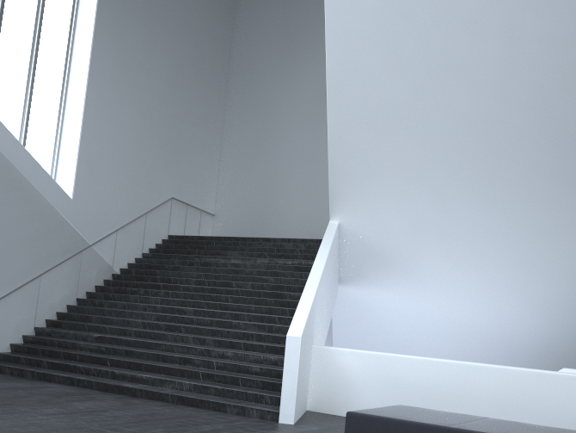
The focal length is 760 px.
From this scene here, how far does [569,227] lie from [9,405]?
9.38 metres

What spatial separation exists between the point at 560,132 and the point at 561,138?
0.32ft

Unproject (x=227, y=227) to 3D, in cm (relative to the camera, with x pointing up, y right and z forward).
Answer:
(-37, -199, 2514)

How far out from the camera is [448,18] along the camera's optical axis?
38.4 feet

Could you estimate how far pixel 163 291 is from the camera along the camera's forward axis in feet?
56.4

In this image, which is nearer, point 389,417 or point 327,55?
point 389,417

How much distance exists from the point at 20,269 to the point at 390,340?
9.00 m

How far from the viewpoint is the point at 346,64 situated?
44.6 feet

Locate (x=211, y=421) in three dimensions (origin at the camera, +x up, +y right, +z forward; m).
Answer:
(-2.83, -1.06, 10.54)

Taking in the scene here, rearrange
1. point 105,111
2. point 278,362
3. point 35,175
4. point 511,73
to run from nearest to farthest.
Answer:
point 511,73 < point 278,362 < point 35,175 < point 105,111

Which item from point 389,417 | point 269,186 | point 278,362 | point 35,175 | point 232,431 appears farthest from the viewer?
point 269,186

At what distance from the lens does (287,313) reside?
49.3ft

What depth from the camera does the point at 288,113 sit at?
24.6 metres

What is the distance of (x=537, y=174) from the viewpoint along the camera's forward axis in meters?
12.7

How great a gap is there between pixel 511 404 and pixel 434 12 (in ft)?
19.7

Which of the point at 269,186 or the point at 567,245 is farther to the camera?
the point at 269,186

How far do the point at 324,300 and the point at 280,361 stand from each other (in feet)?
7.23

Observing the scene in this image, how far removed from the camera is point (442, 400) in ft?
38.0

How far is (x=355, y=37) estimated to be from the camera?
13.1 meters

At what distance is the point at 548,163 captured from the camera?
40.9 feet

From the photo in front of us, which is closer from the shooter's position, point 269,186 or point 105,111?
point 105,111

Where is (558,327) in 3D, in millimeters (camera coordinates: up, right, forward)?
(-2204, 5373, 15043)

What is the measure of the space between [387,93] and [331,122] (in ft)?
5.56
